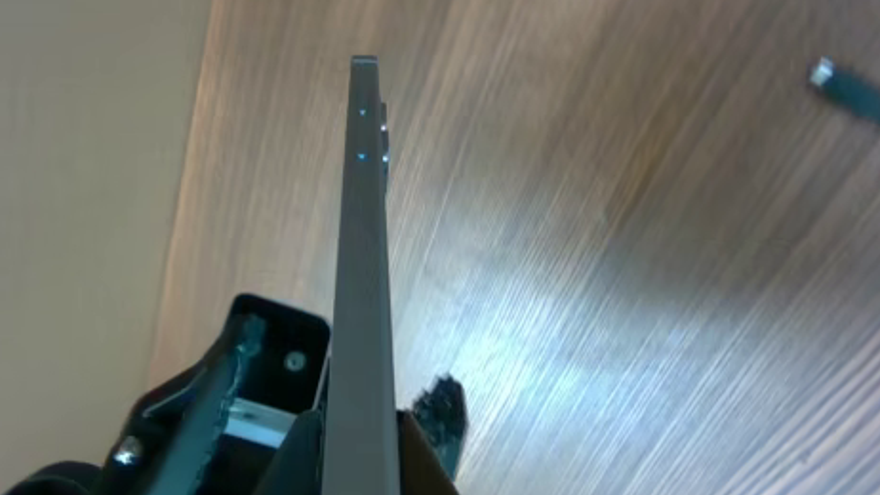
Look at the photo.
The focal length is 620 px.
Would the gripper still be short of the charger at <873, 103> after advancing 40 cm in the direction it points? no
Relative to where the hand is now, is the charger at <873, 103> left or right? right
vertical gripper-frame offset to the charger at <873, 103> (cm)? up 0.2 cm
